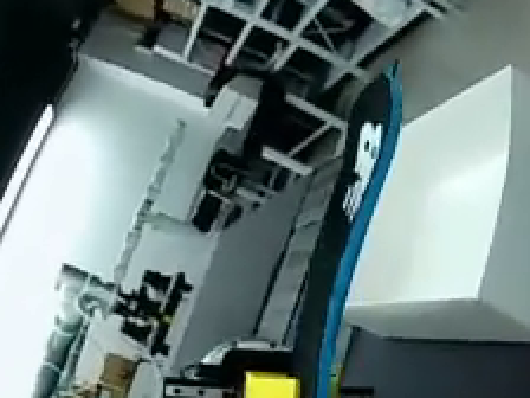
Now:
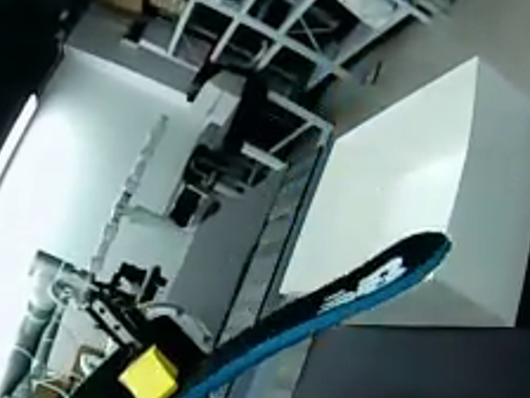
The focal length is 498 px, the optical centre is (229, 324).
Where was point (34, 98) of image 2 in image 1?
[50, 108]
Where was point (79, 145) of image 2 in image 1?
[98, 154]
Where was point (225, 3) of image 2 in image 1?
[238, 6]
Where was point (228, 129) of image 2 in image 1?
[247, 133]
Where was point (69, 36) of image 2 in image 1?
[83, 45]
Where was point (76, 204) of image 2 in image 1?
[98, 214]
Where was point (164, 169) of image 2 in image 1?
[184, 175]
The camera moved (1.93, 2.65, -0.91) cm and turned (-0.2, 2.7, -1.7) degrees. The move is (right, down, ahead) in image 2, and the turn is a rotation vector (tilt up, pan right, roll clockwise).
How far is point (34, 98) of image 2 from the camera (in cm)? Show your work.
In image 1: (50, 108)
Lens distortion: too large to triangulate
Depth by eye: about 428.3 cm
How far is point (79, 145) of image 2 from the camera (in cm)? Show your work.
In image 1: (98, 154)
Lens distortion: too large to triangulate
Depth by eye: about 459.2 cm
